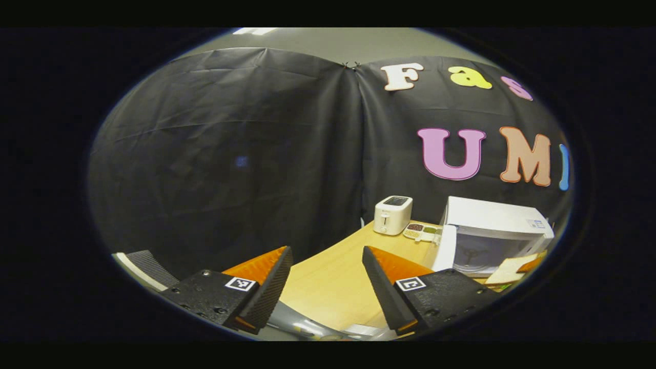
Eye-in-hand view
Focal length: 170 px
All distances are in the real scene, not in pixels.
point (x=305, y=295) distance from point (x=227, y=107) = 734 millimetres.
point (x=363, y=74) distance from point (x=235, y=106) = 776 millimetres.
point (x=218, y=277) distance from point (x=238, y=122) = 601 millimetres.
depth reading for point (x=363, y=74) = 764 millimetres.
